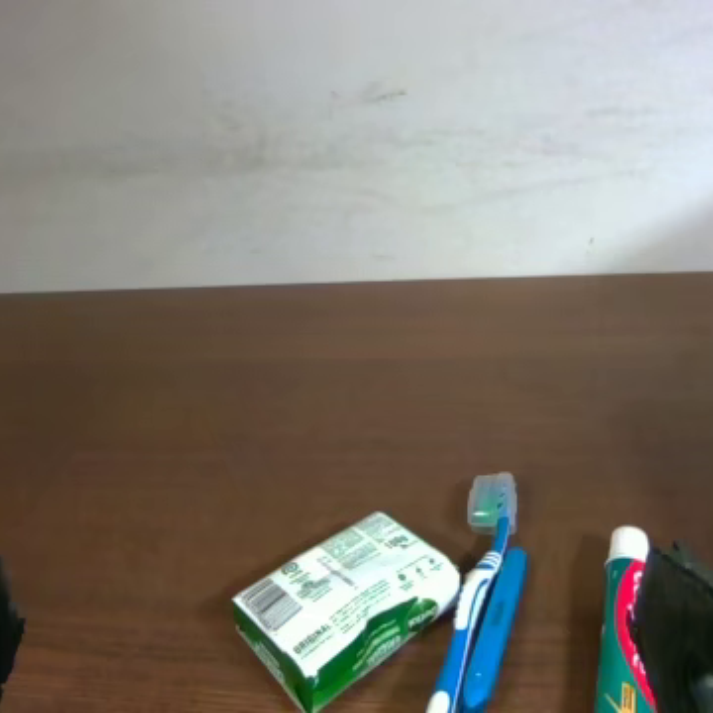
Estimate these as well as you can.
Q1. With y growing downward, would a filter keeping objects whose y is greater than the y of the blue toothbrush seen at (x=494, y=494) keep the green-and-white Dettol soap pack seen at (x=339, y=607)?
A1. yes

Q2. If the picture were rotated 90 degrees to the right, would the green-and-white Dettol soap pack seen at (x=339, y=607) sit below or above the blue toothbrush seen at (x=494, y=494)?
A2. above

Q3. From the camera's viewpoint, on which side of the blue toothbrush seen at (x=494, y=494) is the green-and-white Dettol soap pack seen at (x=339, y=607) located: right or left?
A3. left

